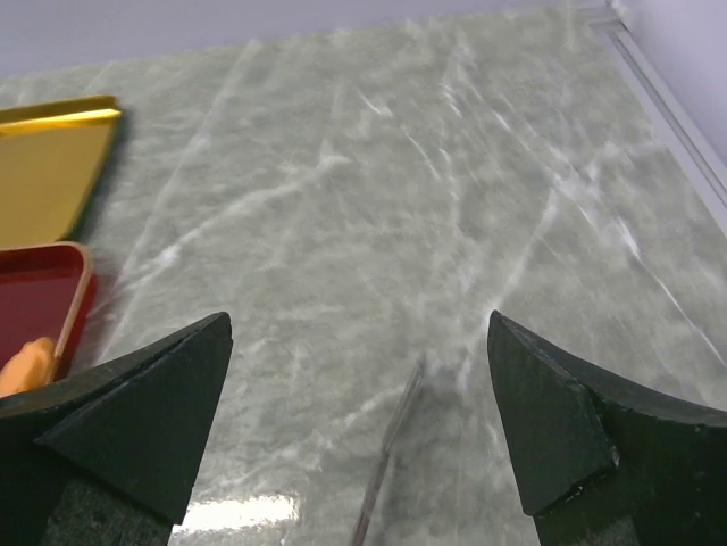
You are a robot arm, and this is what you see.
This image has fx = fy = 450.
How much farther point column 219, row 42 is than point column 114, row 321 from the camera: 17.8 cm.
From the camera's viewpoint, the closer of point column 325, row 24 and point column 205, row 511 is point column 205, row 511.
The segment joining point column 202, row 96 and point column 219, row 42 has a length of 8.9 cm.
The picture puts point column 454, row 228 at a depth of 30.3 cm.
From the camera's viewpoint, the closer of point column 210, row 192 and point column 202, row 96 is point column 210, row 192.
